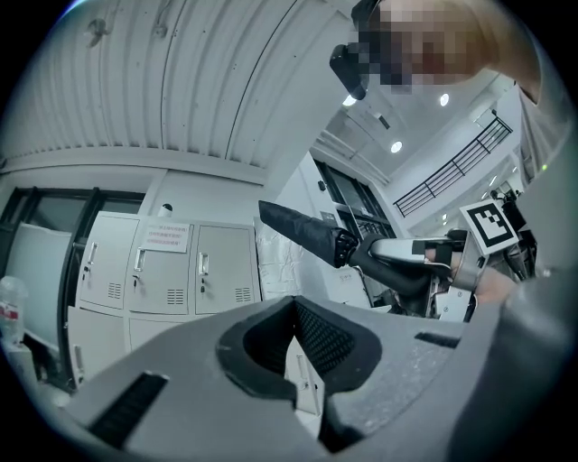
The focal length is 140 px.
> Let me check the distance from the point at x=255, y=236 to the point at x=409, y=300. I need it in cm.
Roughly 77.5 centimetres in a straight line.
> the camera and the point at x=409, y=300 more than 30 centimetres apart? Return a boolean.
false
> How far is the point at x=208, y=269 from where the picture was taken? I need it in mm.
Depth: 552 millimetres.
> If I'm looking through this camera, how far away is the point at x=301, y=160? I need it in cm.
Estimated at 131.4 centimetres.
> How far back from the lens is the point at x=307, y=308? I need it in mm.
It's about 85 millimetres away.
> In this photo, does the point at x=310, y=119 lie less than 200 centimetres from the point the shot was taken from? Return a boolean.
true
